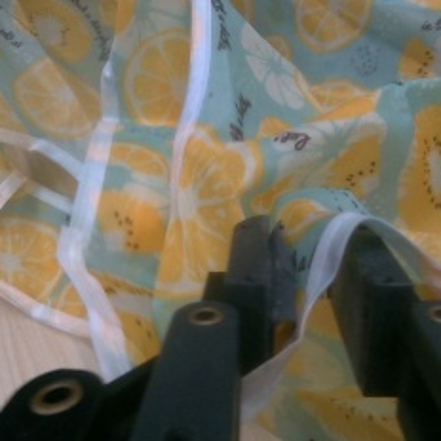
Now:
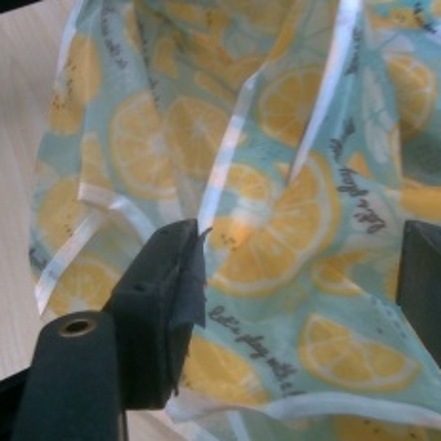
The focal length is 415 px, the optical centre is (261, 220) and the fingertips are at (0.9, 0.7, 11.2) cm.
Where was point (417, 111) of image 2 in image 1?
[358, 11]
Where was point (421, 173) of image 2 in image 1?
[356, 77]
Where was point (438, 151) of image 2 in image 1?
[377, 50]
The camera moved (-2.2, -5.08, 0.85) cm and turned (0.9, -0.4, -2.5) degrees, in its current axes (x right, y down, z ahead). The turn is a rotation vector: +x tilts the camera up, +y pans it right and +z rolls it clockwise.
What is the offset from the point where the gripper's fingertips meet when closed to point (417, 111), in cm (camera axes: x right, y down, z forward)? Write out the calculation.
Match in image 1: (358, 11)
Lens distortion: small
Corrected for the turn = (358, 11) rotated by (-0.9, 0.4, 2.5) degrees = (369, 23)
Disparity in y = 23 - 111 = -88 px
Pixels from centre = 23 - 220 = -197 px
Depth = (focal length × move down - pixels from centre × move ahead) / disparity = (415 × (-5.08) - (-197) × 0.85) / (-88) = (-2108.2 - (-167.45)) / (-88) = -1940.75 / (-88) = 22.1 cm
Right of the camera = (x - centre x) × depth / focal length = (417 - 261) × 22.1 / 415 = 8.3 cm
Down from the camera = (y - centre y) × depth / focal length = (111 - 220) × 22.1 / 415 = -5.8 cm
Offset = (right, down, depth) - fingertips = (8.3, -5.8, 22.1) - (0.9, 0.7, 11.2) = (7.4, -6.5, 10.9) cm
Between the fingers? no
